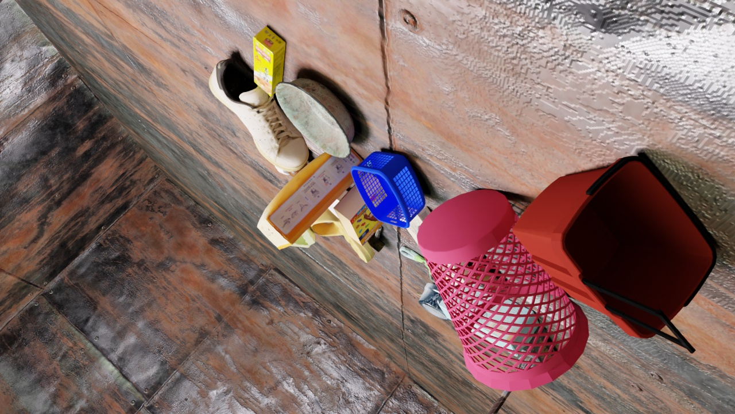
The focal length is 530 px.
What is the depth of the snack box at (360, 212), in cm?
95.7
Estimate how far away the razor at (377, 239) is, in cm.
118.0
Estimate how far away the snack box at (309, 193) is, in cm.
95.0
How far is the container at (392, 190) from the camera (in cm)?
82.6
